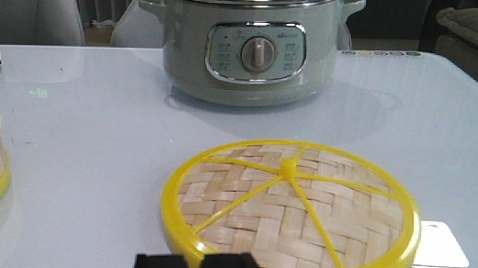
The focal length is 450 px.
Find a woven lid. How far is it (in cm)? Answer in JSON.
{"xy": [324, 219], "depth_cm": 35.1}
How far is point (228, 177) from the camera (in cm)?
40.3
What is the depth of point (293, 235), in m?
0.338
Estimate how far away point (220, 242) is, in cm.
34.2
